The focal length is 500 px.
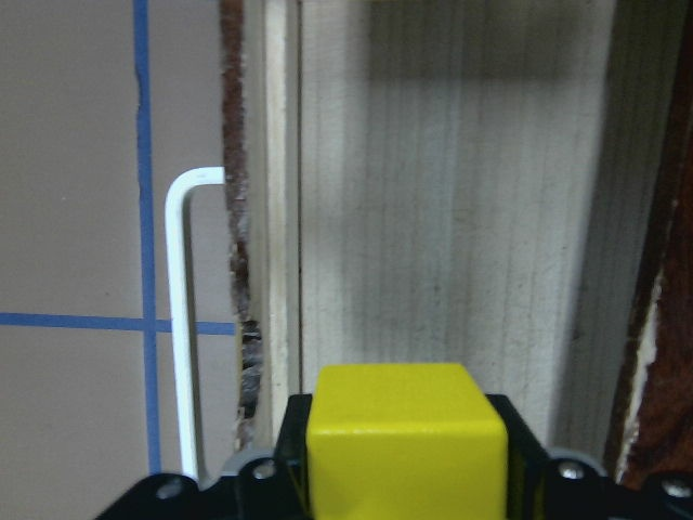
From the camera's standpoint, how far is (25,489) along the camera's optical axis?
1.372ft

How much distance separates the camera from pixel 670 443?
18.2 cm

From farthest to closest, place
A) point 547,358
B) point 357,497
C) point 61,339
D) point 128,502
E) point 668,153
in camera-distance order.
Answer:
point 61,339 > point 547,358 > point 668,153 > point 357,497 > point 128,502

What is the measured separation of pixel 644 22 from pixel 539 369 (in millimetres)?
175

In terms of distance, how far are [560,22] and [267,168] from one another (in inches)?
5.93

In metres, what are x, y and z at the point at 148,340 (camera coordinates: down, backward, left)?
(0.062, -0.393, 0.157)

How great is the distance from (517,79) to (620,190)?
0.246 ft

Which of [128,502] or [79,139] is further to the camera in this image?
[79,139]

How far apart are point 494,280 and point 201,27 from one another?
25.9 centimetres

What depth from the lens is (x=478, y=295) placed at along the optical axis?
258mm

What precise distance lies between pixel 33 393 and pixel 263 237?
31.5 cm

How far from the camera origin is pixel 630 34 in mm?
231

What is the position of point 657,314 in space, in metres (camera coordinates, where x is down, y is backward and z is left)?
(0.018, -0.171, -0.105)

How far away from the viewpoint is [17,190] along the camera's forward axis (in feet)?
1.20

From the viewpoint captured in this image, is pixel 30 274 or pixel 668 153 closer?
pixel 668 153

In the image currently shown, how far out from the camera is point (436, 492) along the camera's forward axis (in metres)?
0.13

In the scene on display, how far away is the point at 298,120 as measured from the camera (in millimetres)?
240

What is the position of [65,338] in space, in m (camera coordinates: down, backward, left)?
(0.060, -0.391, 0.221)

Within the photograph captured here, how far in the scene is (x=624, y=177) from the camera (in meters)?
0.24

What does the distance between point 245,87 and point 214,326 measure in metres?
0.25

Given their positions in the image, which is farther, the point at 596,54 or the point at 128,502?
the point at 596,54

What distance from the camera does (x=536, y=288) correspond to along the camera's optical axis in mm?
257

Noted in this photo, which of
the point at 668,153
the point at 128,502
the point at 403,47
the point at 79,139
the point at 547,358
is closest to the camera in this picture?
the point at 128,502
